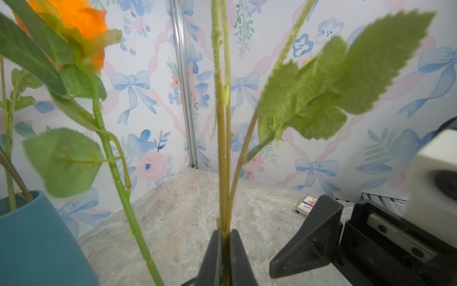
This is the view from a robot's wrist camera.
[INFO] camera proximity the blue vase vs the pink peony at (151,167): the blue vase
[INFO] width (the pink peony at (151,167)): 13cm
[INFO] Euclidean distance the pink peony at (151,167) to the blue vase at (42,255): 44cm
